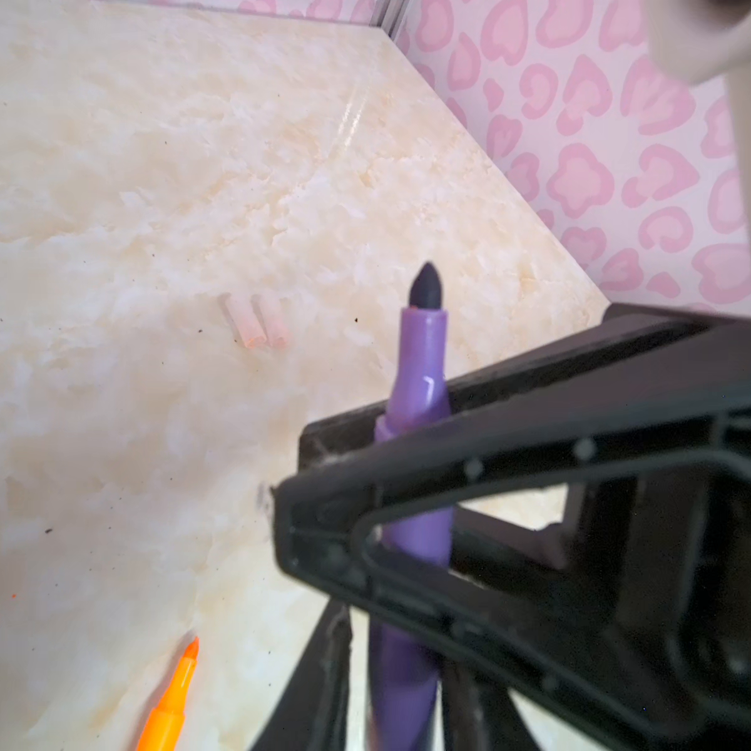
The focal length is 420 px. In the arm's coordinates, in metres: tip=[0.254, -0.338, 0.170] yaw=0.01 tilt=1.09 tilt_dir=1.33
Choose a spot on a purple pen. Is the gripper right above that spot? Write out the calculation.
Purple pen: pixel (422, 371)
Going straight down, the gripper lands at: (388, 618)
Offset right in the image ≈ -0.016 m, after correcting for the viewing angle (in raw pixels, the point is right of the landing spot)
Offset up in the image ≈ 0.030 m
Image right, in the arm's axes = (cos(yaw), sin(yaw)) = (cos(0.01), sin(0.01)) = (1.000, 0.010)
Image up, in the arm's axes = (-sin(yaw), cos(yaw)) = (-0.010, 1.000)
Move = offset right × image right + offset up × image up = -0.016 × (1.000, 0.010) + 0.030 × (-0.010, 1.000) = (-0.016, 0.030) m
New position = tip + move = (0.254, -0.338) + (-0.016, 0.030) = (0.238, -0.308) m
Distance to move = √((-0.016)² + 0.030²) = 0.034 m
Lined up (within 0.02 m)? 0.034 ≥ 0.02, so no
